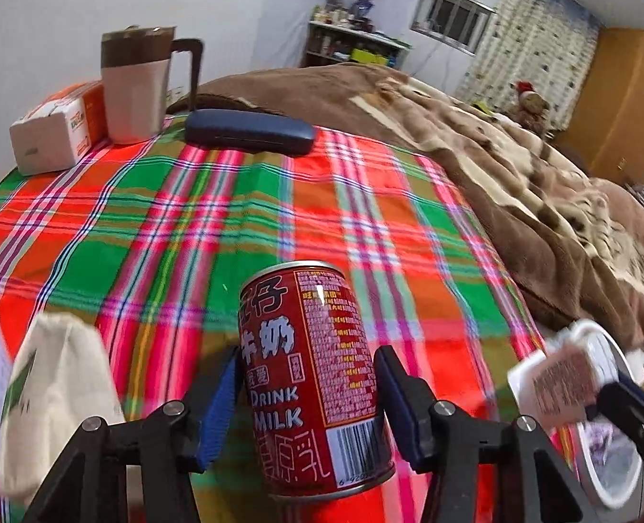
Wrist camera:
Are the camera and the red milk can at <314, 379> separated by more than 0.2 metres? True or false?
False
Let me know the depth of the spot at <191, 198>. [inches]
~8.5 inches
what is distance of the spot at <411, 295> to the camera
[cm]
~20.5 centimetres
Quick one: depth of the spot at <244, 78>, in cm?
~46.4 centimetres
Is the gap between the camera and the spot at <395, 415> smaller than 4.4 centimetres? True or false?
False
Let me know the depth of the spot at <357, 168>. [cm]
~31.8 centimetres
